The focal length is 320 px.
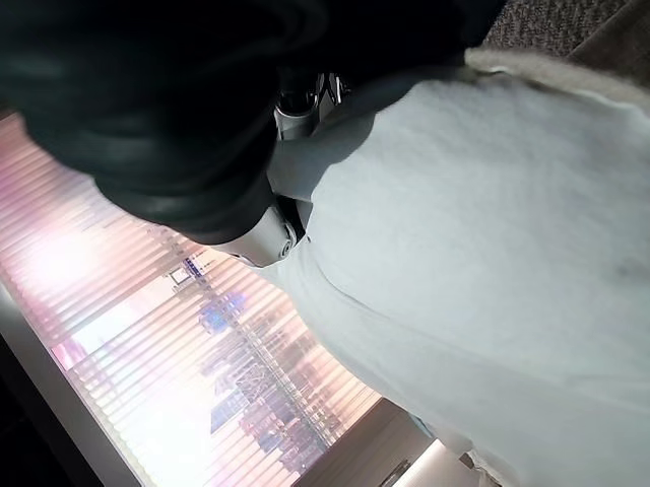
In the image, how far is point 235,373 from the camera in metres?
1.30

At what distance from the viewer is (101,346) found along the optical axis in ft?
3.97

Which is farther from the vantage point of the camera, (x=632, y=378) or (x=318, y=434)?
(x=318, y=434)

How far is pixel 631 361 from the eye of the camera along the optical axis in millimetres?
73

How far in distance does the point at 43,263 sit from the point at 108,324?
12.91 inches

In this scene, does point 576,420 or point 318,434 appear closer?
point 576,420

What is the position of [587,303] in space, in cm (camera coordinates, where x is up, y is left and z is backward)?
(-1.0, -6.3, -7.2)

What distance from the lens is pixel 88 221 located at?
125.2cm

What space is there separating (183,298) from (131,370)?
31.9 centimetres

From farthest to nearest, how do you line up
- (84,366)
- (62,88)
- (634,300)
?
(84,366) → (634,300) → (62,88)

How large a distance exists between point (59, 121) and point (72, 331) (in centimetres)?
145.0

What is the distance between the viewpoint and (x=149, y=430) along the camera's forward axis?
1197mm

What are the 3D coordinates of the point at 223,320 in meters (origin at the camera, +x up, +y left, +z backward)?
(-0.253, 0.350, -1.322)

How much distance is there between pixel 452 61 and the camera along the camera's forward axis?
3.37 inches

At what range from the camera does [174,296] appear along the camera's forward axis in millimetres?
1289

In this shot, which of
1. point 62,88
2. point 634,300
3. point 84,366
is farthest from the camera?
point 84,366

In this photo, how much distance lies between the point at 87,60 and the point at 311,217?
0.06 metres

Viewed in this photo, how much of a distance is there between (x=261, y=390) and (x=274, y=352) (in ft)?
0.51

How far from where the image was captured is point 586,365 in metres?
0.08

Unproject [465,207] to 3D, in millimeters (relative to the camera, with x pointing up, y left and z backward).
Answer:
(13, -39, -79)

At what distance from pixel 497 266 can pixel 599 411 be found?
0.05 metres

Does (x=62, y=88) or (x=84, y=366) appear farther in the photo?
(x=84, y=366)

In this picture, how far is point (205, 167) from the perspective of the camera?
2.42 inches
